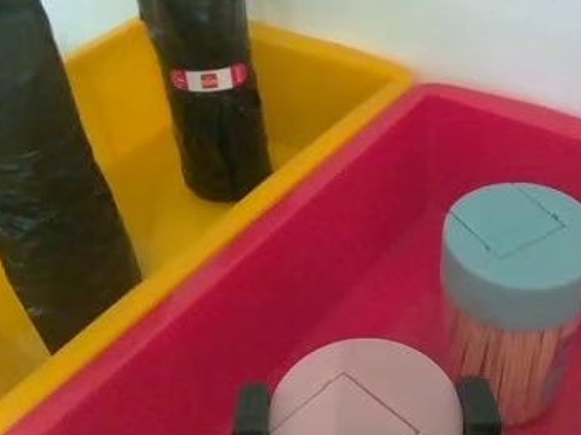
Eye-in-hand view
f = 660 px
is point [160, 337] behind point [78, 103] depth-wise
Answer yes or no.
No.
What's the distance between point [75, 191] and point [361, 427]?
The vector from point [75, 191] to point [361, 427] has a length of 6.0 inches.
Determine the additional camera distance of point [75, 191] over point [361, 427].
The distance from the camera to point [75, 191] exceeds that to point [361, 427] by 4.0 inches.
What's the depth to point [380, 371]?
From the viewpoint of this photo, point [380, 371] is 6.3 inches away.
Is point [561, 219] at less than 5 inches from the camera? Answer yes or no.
No.
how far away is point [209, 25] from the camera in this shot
In this image, the depth of point [209, 25] is roughly 11.1 inches.
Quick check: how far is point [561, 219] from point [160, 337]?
Point [160, 337] lies at a distance from point [561, 219] of about 5.1 inches.
